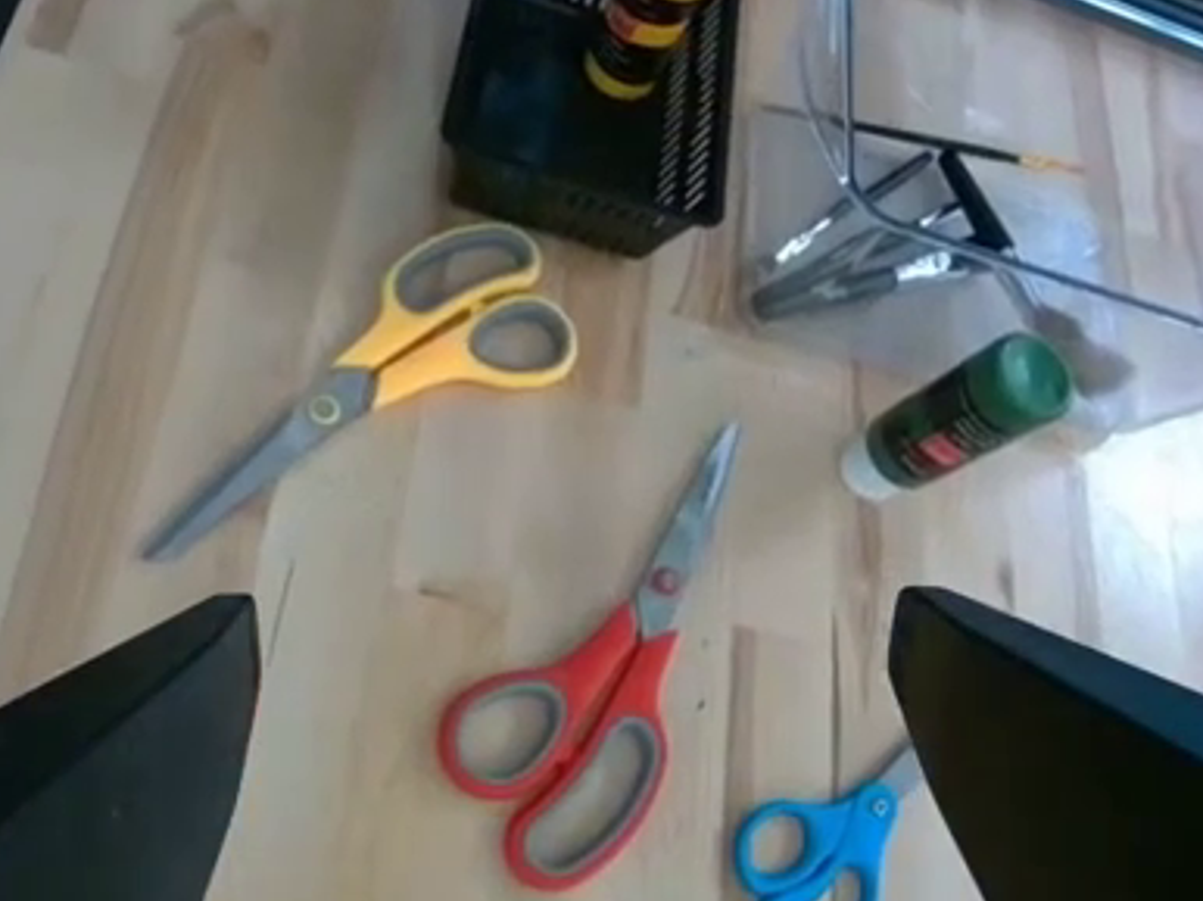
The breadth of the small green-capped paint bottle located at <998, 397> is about 31 mm.
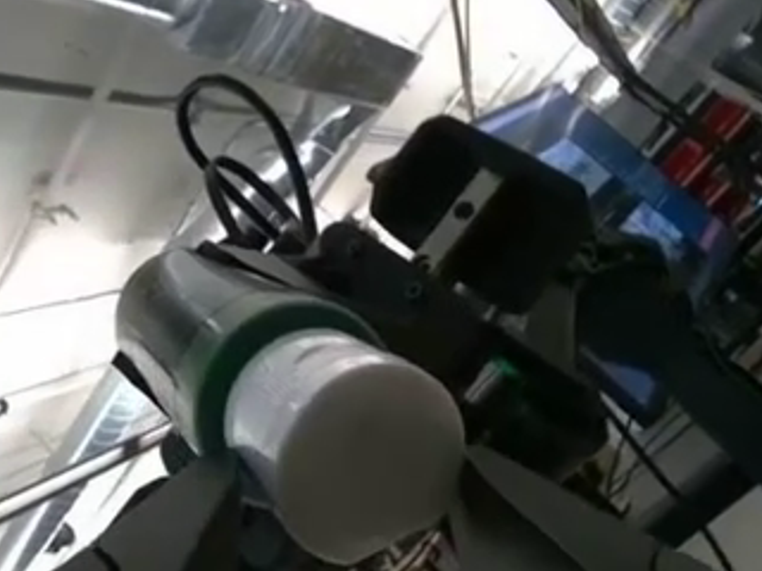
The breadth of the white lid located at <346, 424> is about 26 mm.
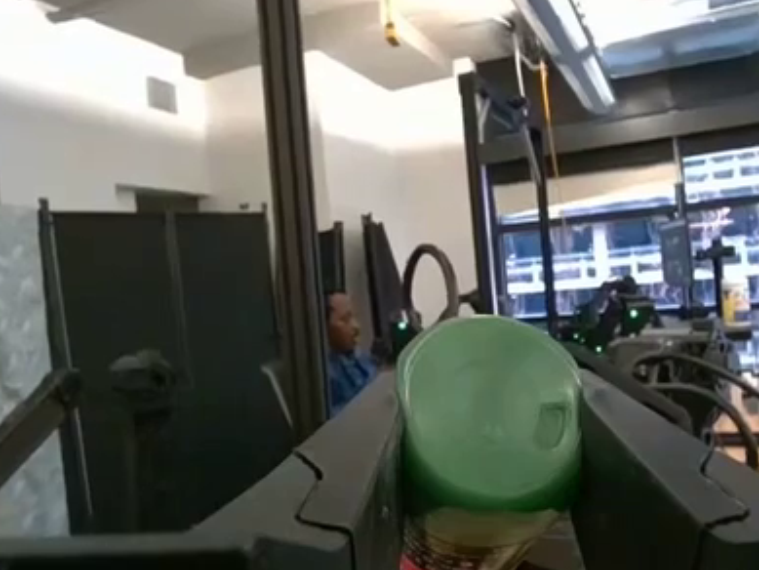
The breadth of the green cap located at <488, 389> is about 25 mm.
